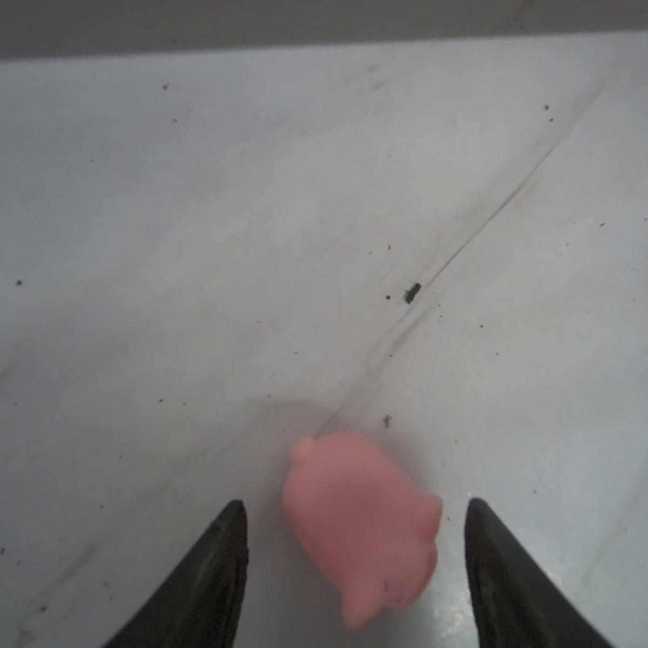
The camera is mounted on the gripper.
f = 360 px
hand-frame displacement to the pink pig: Right: 0.1 in, up: 0.4 in, back: 0.2 in
